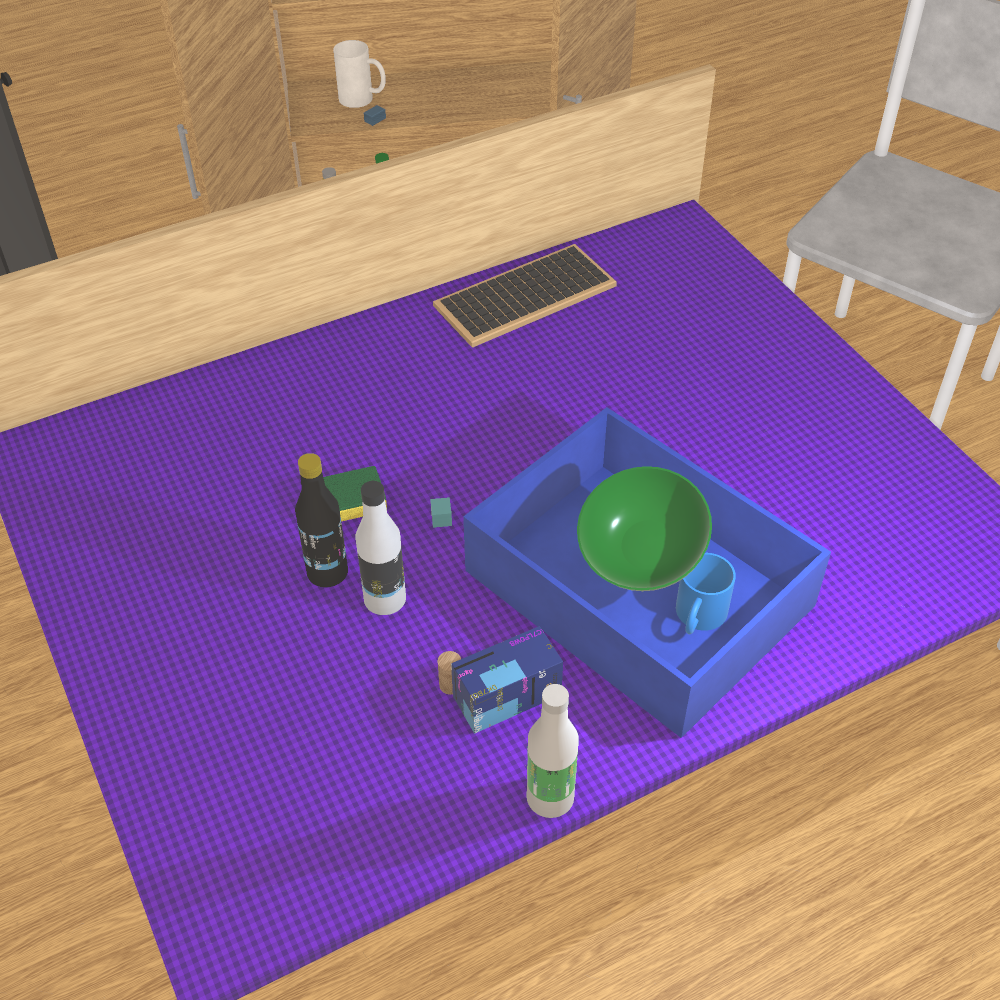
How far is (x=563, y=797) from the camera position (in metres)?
1.578

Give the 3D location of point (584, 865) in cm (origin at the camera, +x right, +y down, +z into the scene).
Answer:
(14.5, 62.9, 222.5)

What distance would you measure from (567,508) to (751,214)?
1796 millimetres

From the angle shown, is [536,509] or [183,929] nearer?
[183,929]

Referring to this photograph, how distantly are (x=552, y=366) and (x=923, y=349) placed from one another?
52.31 inches

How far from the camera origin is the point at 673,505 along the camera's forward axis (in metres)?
1.802

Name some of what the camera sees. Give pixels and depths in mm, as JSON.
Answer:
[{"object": "keyboard", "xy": [523, 295], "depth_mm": 2256}, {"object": "block", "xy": [441, 512], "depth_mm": 1908}]

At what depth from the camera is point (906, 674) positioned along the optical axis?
248.3 centimetres

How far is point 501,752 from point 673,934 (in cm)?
67.7

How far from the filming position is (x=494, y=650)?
5.517 ft

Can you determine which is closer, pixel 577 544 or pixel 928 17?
pixel 577 544

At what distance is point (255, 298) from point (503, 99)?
0.917m

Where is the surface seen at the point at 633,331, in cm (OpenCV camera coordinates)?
(22.9, -28.9, 221.8)

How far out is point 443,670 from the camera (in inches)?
66.59

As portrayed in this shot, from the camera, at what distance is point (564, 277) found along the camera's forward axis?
2.289 meters

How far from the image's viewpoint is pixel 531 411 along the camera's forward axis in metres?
2.089

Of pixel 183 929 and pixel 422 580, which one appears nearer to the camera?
pixel 183 929

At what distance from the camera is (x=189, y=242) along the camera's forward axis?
1993 mm
